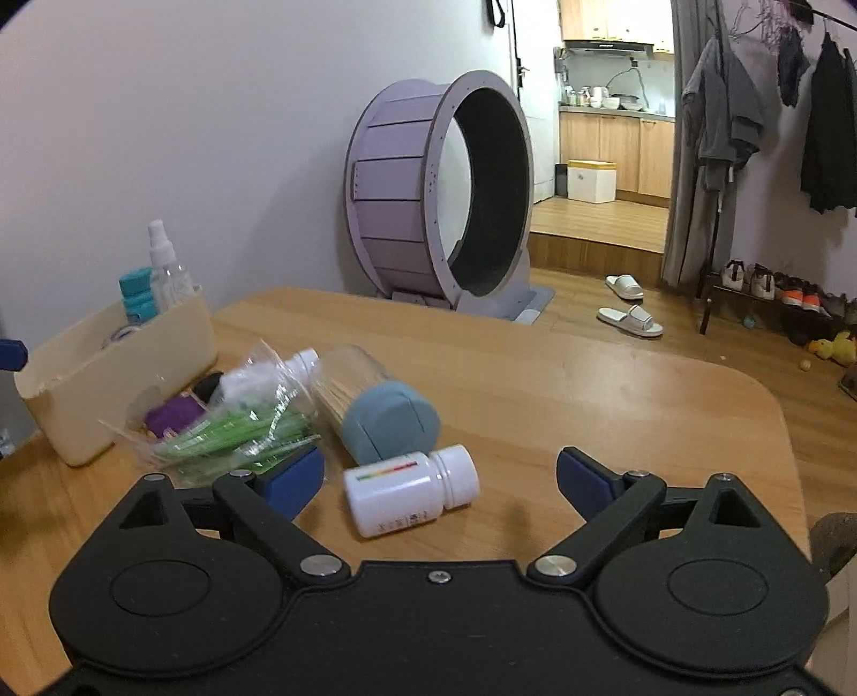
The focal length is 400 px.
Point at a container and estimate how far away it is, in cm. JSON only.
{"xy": [394, 494], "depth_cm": 16.1}
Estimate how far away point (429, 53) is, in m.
1.296
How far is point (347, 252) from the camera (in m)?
1.278
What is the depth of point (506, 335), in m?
0.337
